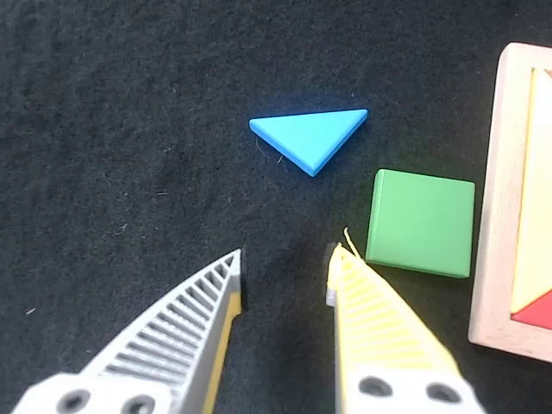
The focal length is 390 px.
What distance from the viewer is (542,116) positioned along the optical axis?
15.4 cm

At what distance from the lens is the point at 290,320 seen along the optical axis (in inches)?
5.76

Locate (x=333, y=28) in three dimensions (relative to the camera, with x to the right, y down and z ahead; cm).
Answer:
(3.0, -7.8, 17.6)

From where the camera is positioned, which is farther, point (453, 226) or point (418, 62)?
point (418, 62)

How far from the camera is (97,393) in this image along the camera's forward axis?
72mm

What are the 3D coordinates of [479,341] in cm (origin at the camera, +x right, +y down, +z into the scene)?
(7.2, 4.7, 13.3)

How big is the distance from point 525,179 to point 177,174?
135mm

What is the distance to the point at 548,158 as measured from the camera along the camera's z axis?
0.151 m

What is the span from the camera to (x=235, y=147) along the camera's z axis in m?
0.165

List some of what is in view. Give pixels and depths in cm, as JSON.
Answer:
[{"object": "blue triangle", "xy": [312, 134], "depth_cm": 15.6}]

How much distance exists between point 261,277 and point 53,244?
0.087 metres

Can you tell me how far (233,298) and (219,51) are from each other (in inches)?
4.55

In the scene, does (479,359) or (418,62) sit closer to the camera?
(479,359)

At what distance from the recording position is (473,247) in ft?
0.481

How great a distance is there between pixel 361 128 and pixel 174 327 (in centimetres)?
10.9

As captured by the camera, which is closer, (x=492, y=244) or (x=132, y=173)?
(x=492, y=244)

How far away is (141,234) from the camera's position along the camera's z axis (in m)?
0.159

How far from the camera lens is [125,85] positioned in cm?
17.7
